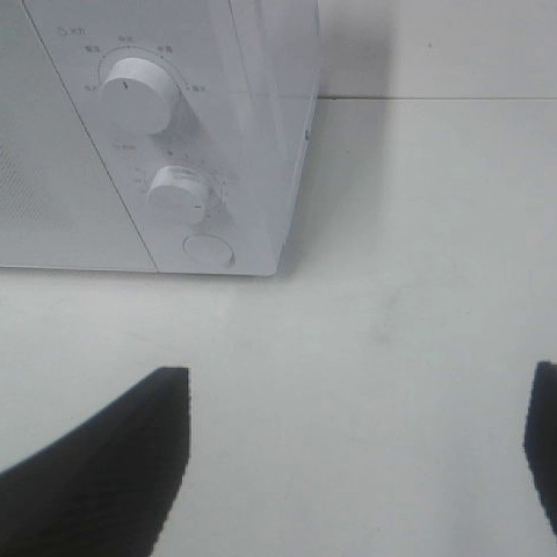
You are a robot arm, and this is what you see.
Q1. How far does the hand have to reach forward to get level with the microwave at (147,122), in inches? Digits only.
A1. 8.7

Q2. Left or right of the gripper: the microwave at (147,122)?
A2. left

